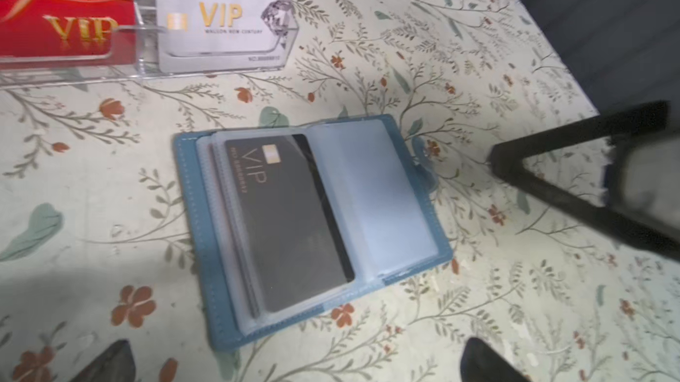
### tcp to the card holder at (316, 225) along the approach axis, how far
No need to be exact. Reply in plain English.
89 mm ahead.

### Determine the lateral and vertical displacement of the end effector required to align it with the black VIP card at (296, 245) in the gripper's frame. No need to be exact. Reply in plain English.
The gripper should go 2 mm right and 23 mm down.

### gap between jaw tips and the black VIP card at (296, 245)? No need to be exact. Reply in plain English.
It's 79 mm.

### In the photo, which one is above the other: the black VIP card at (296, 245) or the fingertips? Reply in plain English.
The black VIP card at (296, 245) appears above the fingertips in the photo.

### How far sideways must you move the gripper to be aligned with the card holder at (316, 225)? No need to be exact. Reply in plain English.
Approximately 13 mm right.

